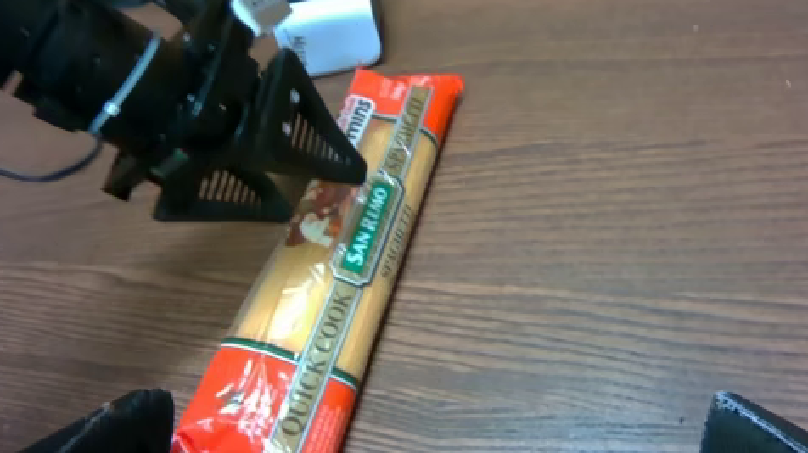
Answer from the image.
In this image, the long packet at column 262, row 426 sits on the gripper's left.
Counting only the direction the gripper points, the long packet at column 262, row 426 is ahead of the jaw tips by 126 millimetres.
